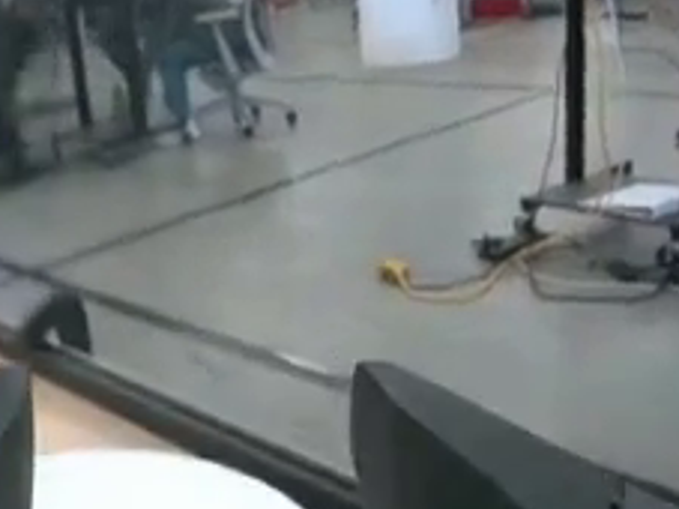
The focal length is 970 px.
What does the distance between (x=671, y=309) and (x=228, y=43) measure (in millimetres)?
2878

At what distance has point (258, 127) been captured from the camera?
5273mm

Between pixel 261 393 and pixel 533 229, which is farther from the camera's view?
pixel 533 229

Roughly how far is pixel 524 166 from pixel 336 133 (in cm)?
105.4

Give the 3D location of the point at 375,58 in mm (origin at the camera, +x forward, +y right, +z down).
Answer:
(5367, 165, -1046)

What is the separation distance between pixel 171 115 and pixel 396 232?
188.2 cm

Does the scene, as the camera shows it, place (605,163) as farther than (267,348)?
Yes

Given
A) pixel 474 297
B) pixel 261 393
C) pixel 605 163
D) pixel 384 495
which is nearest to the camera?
pixel 384 495

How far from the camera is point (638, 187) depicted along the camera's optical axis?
3501mm

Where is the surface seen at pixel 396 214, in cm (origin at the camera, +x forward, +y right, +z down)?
(383.4, 19.2, -15.4)

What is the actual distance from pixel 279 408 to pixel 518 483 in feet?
7.974

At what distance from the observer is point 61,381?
2.244 feet

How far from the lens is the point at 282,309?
304.2 cm

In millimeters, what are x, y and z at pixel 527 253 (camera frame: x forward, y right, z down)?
(3383, 579, -7)

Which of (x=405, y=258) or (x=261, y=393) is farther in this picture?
(x=405, y=258)

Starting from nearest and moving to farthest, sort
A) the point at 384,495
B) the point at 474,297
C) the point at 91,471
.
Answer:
the point at 384,495 < the point at 91,471 < the point at 474,297

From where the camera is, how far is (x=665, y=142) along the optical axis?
3.981m

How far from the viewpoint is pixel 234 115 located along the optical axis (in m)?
5.292

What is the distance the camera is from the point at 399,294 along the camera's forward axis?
10.254ft

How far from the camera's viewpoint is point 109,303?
3151 mm

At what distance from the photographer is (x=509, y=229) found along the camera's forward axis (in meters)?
3.587

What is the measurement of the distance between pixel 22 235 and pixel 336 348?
163.7cm

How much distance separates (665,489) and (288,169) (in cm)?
269.4
